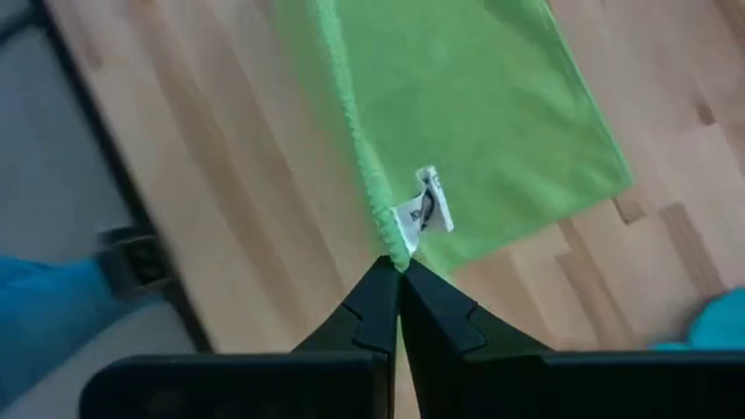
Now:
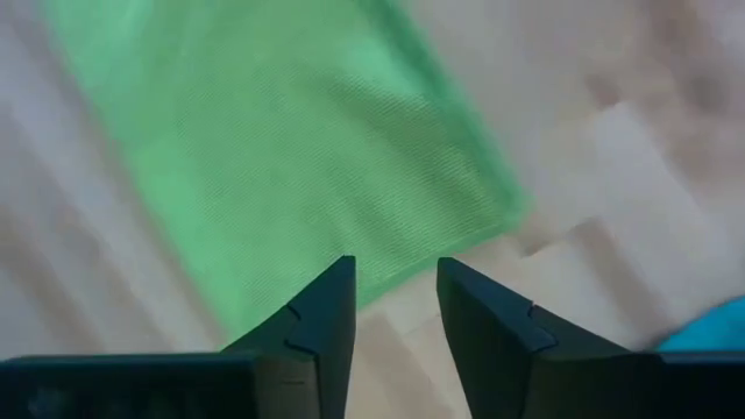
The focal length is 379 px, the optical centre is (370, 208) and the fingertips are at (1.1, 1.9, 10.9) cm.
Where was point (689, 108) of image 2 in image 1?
out of view
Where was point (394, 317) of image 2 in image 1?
[517, 258]
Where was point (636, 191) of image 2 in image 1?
[715, 189]
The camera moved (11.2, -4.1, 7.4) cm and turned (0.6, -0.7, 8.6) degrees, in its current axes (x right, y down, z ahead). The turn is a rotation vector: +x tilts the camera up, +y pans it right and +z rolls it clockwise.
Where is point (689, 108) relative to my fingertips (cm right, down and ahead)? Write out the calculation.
In image 1: out of view, so can't triangulate
Estimated depth ≈ 19.4 cm
Right of the camera ≈ 16.6 cm
Down from the camera ≈ -5.2 cm
Offset = (right, down, depth) - fingertips = (16.6, -5.2, 19.4) - (1.1, 1.9, 10.9) = (15.5, -7.1, 8.5) cm
Is that point where the fingertips would close? no
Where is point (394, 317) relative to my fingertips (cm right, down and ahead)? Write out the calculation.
In image 1: (517, 258)
Lens distortion: small
Without the rotation = (517, 258) rotated by (-0.6, 0.7, -8.6) degrees = (529, 239)
Disparity in x = 529 - 394 = 135 px
Pixels from centre = 529 - 370 = 159 px
Depth = (focal length · move right - pixels from centre · move ahead) / disparity = (379 · 11.2 - 159 · 7.4) / 135 = (4244.8 - 1176.6) / 135 = 3068.2 / 135 = 22.7 cm
Right of the camera = (x - centre x) · depth / focal length = (394 - 370) · 22.7 / 379 = 1.4 cm
Down from the camera = (y - centre y) · depth / focal length = (317 - 208) · 22.7 / 379 = 6.5 cm
Offset = (right, down, depth) - fingertips = (1.4, 6.5, 22.7) - (1.1, 1.9, 10.9) = (0.3, 4.6, 11.8) cm
Is that point where the fingertips would close? no
